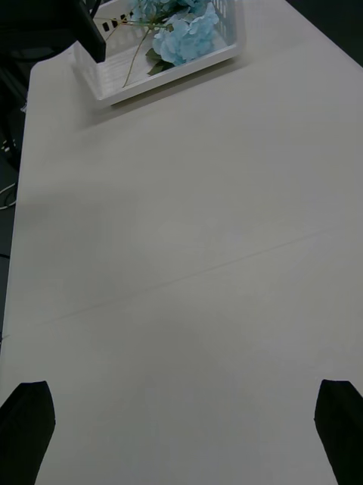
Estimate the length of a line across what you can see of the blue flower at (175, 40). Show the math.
Real size: about 14.5 cm
Opposite edges: (154, 49), (213, 25)
Size in the image = sqrt((213 - 154)^2 + (49 - 25)^2) = 64 px
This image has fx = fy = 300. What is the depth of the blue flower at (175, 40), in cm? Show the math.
Depth = focal length * real size / size in the image = 300 * 14.5 / 64 = 68.0 cm
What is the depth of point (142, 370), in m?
0.377
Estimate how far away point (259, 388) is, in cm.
33.4
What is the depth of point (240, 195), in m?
0.475
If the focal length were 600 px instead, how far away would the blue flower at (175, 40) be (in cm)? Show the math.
Depth = focal length * real size / size in the image = 600 * 14.5 / 64 = 135.9 cm
